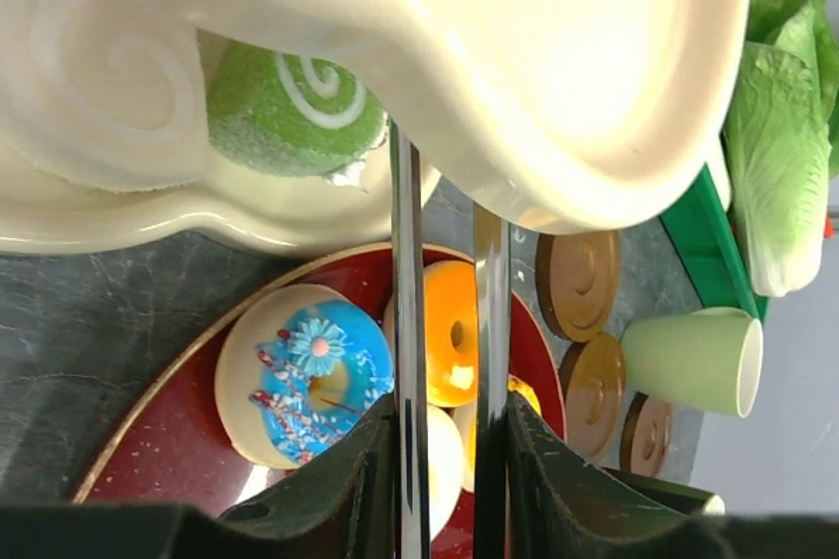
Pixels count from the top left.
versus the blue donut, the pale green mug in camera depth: farther
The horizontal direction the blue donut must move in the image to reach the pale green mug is right.
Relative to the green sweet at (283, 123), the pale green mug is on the right in the image.
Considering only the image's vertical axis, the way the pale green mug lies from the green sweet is down.
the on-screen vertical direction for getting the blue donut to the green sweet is up
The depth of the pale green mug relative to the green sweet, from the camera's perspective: farther.
